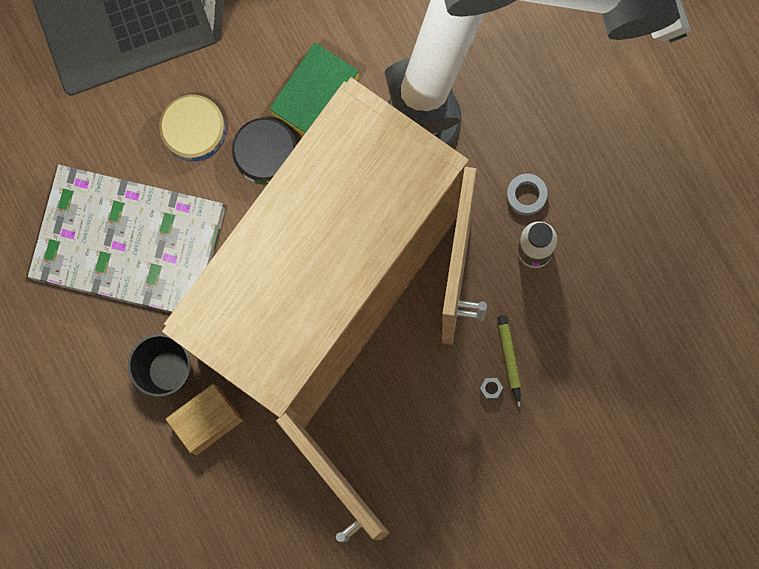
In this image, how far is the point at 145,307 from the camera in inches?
93.78

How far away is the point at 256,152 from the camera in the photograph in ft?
7.79

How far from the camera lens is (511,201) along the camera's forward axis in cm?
237.1

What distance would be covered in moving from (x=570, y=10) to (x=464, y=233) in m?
0.49

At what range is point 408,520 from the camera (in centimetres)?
233.6

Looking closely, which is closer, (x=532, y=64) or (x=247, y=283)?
(x=247, y=283)

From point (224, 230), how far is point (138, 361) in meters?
0.21

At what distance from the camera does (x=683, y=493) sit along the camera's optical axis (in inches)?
91.72

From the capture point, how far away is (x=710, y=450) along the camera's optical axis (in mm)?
2336

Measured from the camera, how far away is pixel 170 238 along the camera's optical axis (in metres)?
2.37

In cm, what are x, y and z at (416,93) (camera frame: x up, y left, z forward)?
(22.8, -4.5, 216.7)

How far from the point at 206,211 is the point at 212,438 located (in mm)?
298

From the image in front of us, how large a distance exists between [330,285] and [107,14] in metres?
0.60

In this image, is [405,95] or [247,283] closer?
[247,283]

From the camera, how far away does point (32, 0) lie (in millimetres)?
2439

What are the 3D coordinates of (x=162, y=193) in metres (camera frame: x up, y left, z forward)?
(0.120, 0.284, 2.374)

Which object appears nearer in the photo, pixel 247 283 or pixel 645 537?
pixel 247 283
